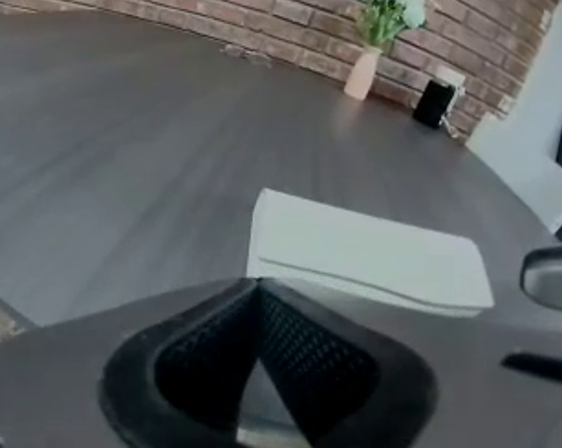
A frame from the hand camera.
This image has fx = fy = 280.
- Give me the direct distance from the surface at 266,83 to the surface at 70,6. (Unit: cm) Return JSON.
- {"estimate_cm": 85.0}
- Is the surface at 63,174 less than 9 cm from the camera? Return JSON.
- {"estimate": false}
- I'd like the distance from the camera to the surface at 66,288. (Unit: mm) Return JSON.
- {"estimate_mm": 113}
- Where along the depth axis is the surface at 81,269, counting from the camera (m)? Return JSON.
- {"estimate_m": 0.122}
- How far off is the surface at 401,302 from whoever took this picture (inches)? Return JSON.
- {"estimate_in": 6.4}
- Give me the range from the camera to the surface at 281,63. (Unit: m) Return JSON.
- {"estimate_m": 0.661}
